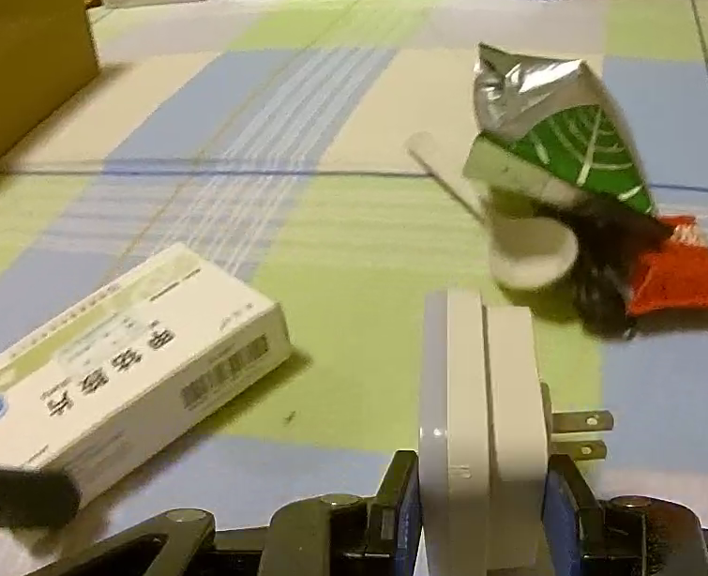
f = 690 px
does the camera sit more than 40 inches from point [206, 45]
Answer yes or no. no
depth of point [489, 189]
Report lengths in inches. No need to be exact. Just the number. 13
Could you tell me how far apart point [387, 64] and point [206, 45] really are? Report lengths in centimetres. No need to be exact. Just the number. 17
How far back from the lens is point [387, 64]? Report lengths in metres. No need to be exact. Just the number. 0.47
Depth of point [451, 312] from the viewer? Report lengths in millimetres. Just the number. 152
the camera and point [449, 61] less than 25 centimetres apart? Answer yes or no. no
